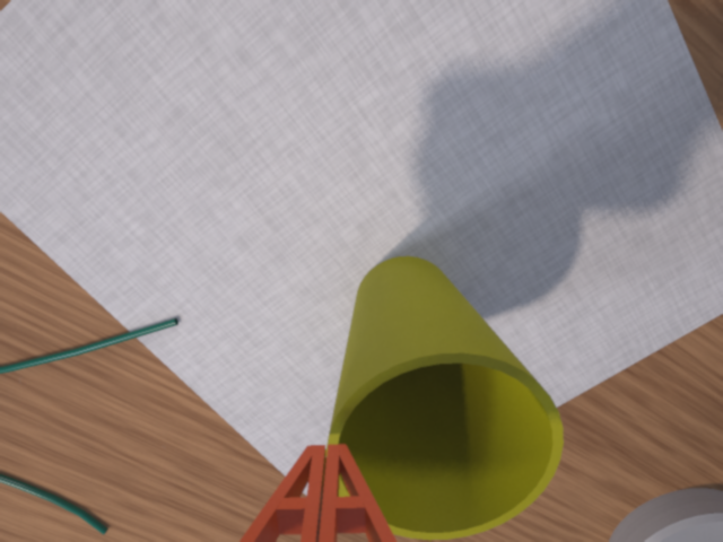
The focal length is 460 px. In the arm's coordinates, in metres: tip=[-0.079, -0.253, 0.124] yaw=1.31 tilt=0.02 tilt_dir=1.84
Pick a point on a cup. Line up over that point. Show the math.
Cup: pixel (440, 417)
Spot straight below the gripper: (336, 285)
Error right in the image: about 0.040 m
Error up in the image: about -0.034 m
Image right, in the arm's axes = (cos(yaw), sin(yaw)) = (cos(1.31), sin(1.31)) = (0.258, 0.966)
Image up, in the arm's axes = (-sin(yaw), cos(yaw)) = (-0.966, 0.258)
Move = error right * image right + error up * image up = 0.040 * (0.258, 0.966) + (-0.034) * (-0.966, 0.258) = (0.043, 0.030) m
Target = tip + move = (-0.079, -0.253) + (0.043, 0.030) = (-0.036, -0.223) m
Distance to move = sqrt(0.043^2 + 0.030^2) = 0.052 m
Lined up to begin with (within 0.02 m)? 0.052 >= 0.02, so no
